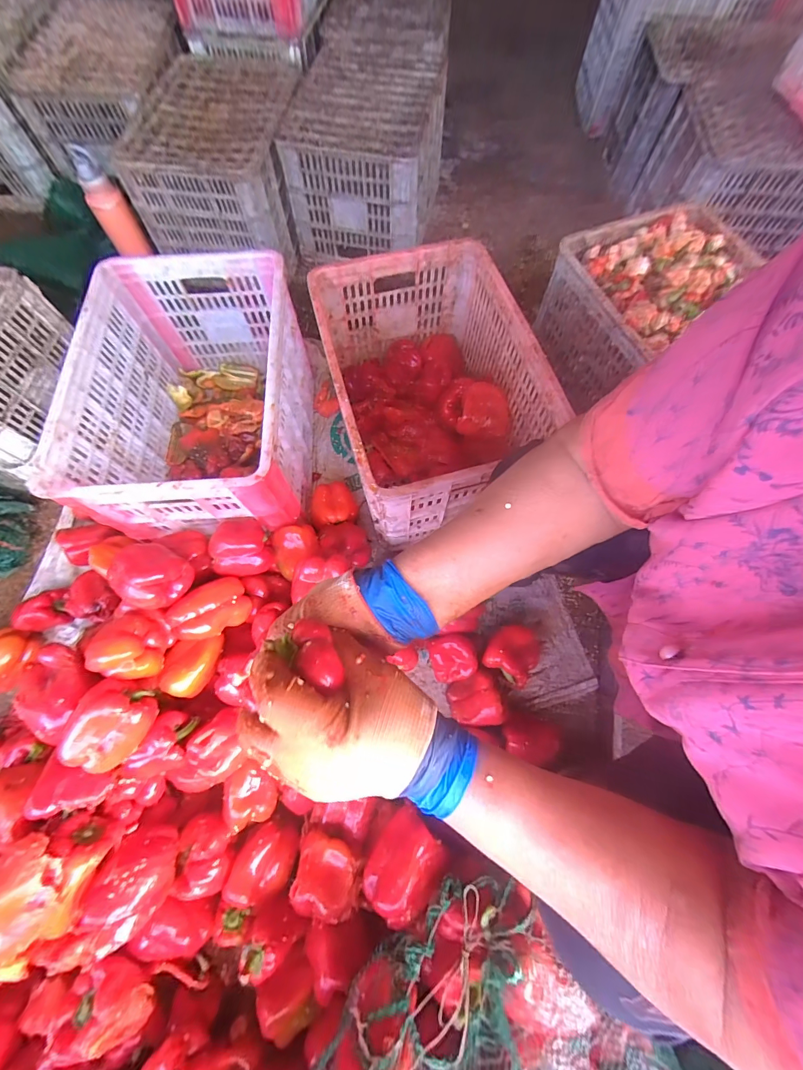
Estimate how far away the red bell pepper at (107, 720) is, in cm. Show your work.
Edges: (135, 682), (81, 769)
Physical size: about 14.3 cm
Size in the image = sqrt((135 - 81)^2 + (769 - 682)^2) = 102 px
Focal length: about 380 px
Depth = focal length * physical size / size in the image = 380 * 14.3 / 102 = 53.3 cm
